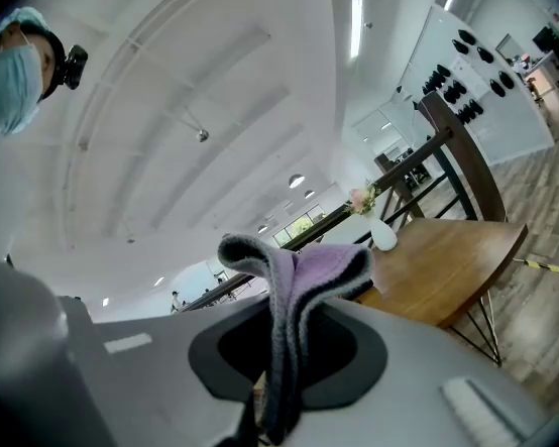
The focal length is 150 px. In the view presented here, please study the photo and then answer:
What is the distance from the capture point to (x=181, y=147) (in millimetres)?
3013

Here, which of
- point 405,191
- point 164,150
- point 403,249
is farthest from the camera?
point 164,150

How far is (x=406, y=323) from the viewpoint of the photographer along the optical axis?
5.4 centimetres

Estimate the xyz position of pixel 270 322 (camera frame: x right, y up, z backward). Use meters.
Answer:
(-0.006, -0.061, -0.086)

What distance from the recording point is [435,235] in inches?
19.25

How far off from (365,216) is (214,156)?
427.9 centimetres

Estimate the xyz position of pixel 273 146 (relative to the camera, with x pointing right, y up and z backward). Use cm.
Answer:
(-20.2, 240.7, -450.6)

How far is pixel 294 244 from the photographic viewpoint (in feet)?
3.50

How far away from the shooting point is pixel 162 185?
3580 mm

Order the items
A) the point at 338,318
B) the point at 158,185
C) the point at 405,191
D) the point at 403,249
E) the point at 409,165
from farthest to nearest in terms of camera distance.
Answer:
the point at 158,185 → the point at 405,191 → the point at 409,165 → the point at 403,249 → the point at 338,318

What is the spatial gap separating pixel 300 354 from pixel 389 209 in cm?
281.9

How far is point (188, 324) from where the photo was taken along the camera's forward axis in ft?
0.21

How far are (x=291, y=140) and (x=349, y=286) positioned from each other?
5.23 metres

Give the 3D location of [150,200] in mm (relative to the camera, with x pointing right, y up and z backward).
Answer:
(-3669, 642, -3679)

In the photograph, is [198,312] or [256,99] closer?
[198,312]

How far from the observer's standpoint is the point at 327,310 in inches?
3.07

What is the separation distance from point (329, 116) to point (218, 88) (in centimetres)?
219.8

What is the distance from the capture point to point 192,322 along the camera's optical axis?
0.07 metres

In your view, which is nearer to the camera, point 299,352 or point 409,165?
point 299,352

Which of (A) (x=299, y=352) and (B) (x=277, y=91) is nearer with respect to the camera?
(A) (x=299, y=352)

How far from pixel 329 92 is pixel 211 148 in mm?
3083

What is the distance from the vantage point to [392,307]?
1.226 feet

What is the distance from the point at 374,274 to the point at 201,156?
439.6 centimetres
